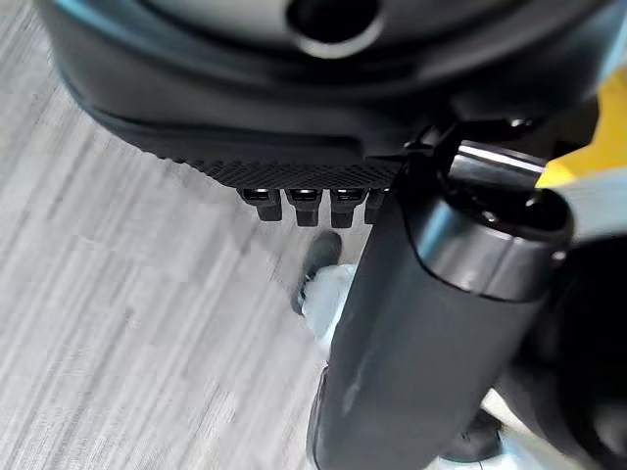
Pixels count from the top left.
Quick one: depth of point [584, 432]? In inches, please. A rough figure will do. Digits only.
3
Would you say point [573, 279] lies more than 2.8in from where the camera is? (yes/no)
Yes
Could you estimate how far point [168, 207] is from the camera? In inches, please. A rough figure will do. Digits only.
21
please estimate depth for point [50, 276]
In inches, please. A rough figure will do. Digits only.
20
